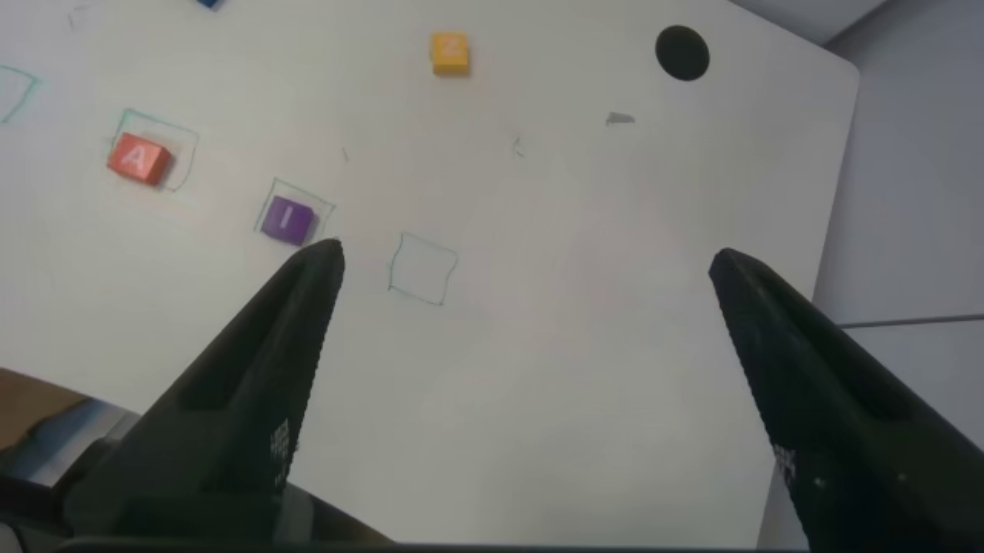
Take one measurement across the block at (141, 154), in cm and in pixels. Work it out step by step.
True span ≈ 3.0 cm
Opposite edges: (130, 177), (148, 141)
Span in the image = √((148 - 130)² + (177 - 141)²) = 40 px
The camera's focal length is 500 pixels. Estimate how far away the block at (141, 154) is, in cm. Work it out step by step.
Distance = focal length × true span / span in the image = 500 × 3.0 / 40 = 37.5 cm
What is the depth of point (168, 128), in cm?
39.0
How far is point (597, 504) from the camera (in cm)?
41.6
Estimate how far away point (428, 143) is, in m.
0.43
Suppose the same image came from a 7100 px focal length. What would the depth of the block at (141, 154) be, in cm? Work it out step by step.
Distance = focal length × true span / span in the image = 7100 × 3.0 / 40 = 532.5 cm
